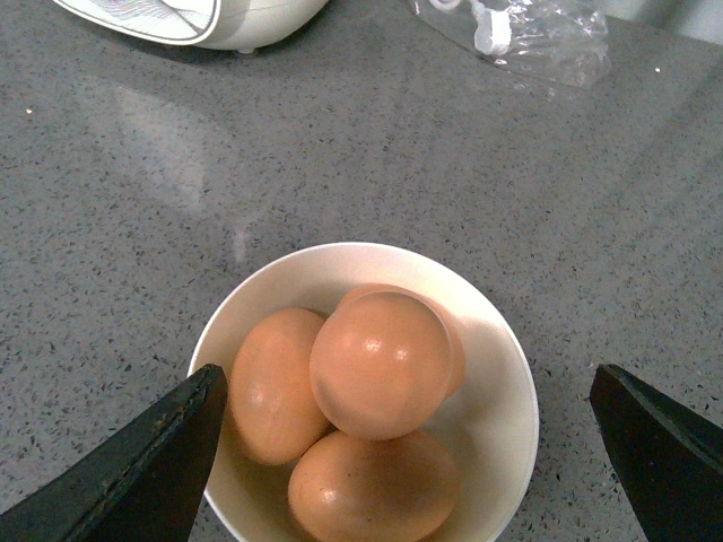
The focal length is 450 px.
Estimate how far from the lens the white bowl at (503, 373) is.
The depth is 6 inches.
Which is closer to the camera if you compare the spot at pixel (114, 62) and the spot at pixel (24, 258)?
The spot at pixel (24, 258) is nearer the lens.
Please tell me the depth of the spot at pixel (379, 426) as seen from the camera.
Roughly 5 inches.
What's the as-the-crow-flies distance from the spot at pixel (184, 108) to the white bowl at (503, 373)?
Best guess: 10 inches.
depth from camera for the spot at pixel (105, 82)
Maybe 12 inches.
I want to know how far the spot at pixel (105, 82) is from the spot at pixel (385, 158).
I'd say 8 inches.
